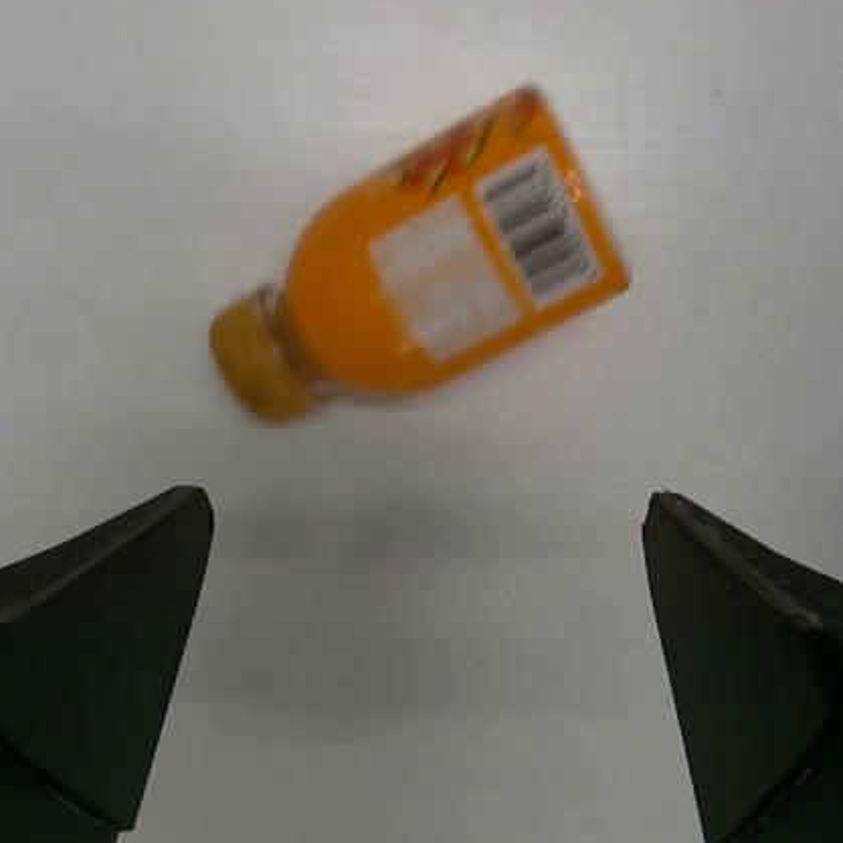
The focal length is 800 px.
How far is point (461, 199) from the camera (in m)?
0.197
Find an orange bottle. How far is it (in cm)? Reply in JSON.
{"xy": [470, 245], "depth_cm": 20.0}
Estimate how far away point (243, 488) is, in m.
0.270
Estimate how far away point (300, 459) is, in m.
0.271
